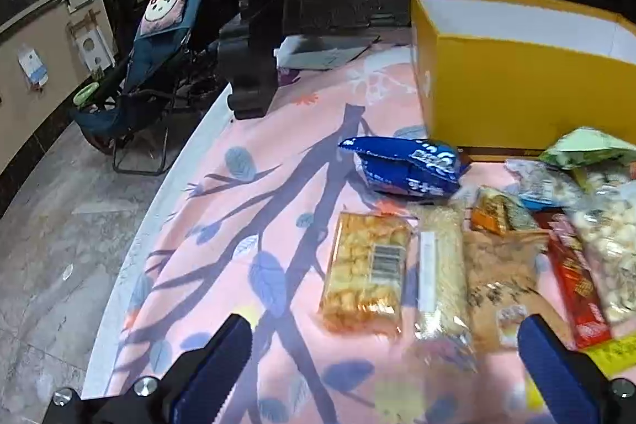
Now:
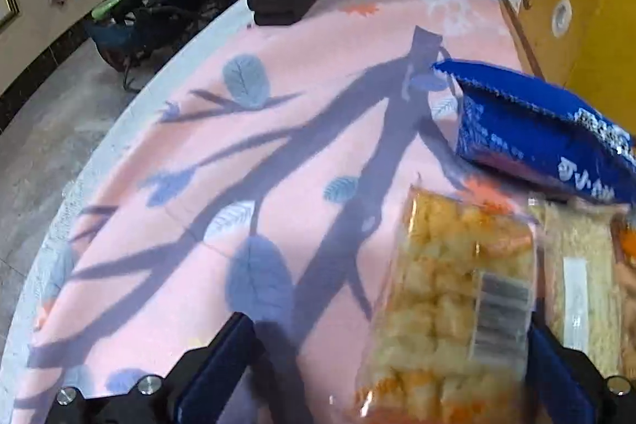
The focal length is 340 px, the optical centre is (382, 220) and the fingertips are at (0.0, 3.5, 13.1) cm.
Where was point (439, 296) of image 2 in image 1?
[355, 259]
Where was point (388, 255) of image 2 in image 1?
[331, 247]
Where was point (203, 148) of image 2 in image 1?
[222, 209]
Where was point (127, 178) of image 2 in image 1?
[177, 231]
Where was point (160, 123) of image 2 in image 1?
[191, 197]
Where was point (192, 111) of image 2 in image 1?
[210, 187]
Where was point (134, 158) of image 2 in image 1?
[180, 219]
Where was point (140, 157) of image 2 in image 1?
[183, 218]
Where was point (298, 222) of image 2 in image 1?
[284, 240]
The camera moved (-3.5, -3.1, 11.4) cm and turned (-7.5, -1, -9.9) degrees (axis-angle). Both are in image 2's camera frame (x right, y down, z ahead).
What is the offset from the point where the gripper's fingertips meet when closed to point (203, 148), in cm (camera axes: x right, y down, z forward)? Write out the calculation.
Same point in image 1: (222, 209)
Lens distortion: large, but it has little effect on this depth
With the camera's turn undone = (222, 209) rotated by (7.5, 1, 9.9) degrees = (235, 137)
Disparity in x = 235 - 203 = 32 px
Pixels from centre = 235 - 382 = -147 px
Depth = (focal length * move right - pixels from centre * move ahead) / disparity = (340 * (-3.5) - (-147) * 11.4) / 32 = (-1190 - (-1675.8)) / 32 = 485.8 / 32 = 15.2 cm
Right of the camera ~ -9.0 cm
Down from the camera ~ -3.7 cm
From the fingertips = (right, down, depth) - fingertips = (-9.0, -3.7, 15.2) - (0.0, 3.5, 13.1) = (-9.0, -7.2, 2.1) cm
If I closed now, would that point be between the fingertips? no
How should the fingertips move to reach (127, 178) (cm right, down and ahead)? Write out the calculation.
Same point in image 1: (177, 231)
Lens distortion: too large to triangulate
Estimated depth ~ 13.6 cm
Right of the camera ~ -13.0 cm
Down from the camera ~ -2.2 cm
From the fingertips = (right, down, depth) - fingertips = (-13.0, -2.2, 13.6) - (0.0, 3.5, 13.1) = (-13.0, -5.7, 0.5) cm
If I closed now, would that point be between the fingertips? no
